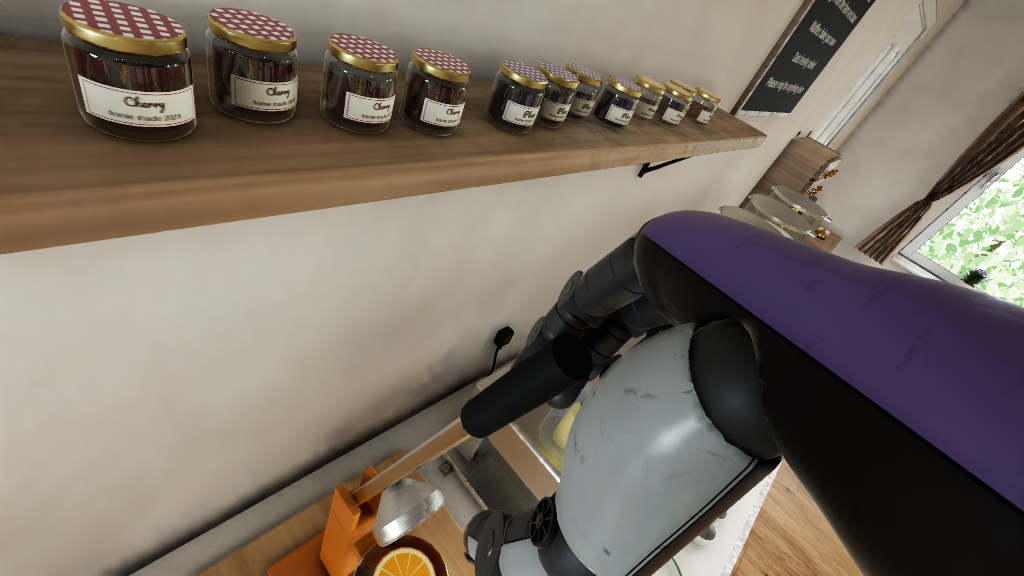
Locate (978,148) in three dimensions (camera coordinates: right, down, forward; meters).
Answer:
(2.690, -0.804, 2.564)

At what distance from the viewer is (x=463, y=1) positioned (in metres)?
0.380

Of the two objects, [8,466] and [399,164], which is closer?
[399,164]

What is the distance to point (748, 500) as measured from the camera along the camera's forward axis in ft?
3.442

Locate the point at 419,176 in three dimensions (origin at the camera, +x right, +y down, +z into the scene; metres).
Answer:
(-0.058, -0.070, 0.279)

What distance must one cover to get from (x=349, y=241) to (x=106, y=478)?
0.351 metres

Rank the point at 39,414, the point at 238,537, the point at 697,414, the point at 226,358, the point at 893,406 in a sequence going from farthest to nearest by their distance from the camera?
the point at 238,537 → the point at 226,358 → the point at 39,414 → the point at 697,414 → the point at 893,406

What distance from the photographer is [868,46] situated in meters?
1.580

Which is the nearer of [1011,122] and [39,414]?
[39,414]

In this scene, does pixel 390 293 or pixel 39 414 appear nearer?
pixel 39 414

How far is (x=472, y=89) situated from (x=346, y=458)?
2.201 ft

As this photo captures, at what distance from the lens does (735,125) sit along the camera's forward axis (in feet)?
2.587

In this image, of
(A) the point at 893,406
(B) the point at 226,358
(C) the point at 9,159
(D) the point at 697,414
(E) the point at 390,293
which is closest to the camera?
(A) the point at 893,406

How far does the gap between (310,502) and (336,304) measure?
1.310 ft

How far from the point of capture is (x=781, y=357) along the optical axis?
10.2cm

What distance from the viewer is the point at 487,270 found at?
73.5 centimetres

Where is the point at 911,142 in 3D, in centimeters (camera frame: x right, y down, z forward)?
(252.1, -91.8, 280.7)

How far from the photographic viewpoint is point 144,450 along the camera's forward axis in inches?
18.65

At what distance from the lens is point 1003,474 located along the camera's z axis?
64 mm

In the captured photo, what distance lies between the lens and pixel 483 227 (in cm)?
63.9

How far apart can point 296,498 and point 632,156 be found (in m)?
0.721

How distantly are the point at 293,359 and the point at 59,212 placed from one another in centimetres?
40.8

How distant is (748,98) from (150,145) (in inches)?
44.77
